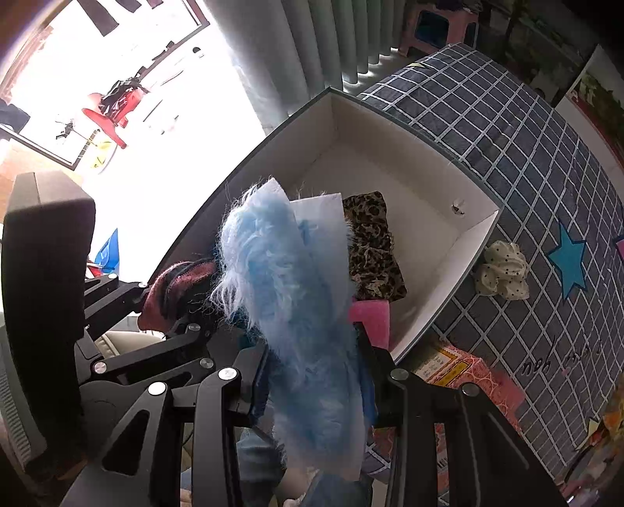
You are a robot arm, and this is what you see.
the spot at pixel x=369, y=353 depth: 9.1 centimetres
the spot at pixel x=236, y=183 depth (from camera): 20.5 centimetres
range offset the spot at pixel x=220, y=99 behind the spot at pixel x=450, y=268: 87.1 centimetres
the spot at pixel x=317, y=153 distance from lens: 28.0 centimetres
depth reading for the spot at pixel x=346, y=98: 19.5 centimetres
distance from the spot at pixel x=236, y=183 to the spot at pixel x=369, y=353: 18.5 centimetres
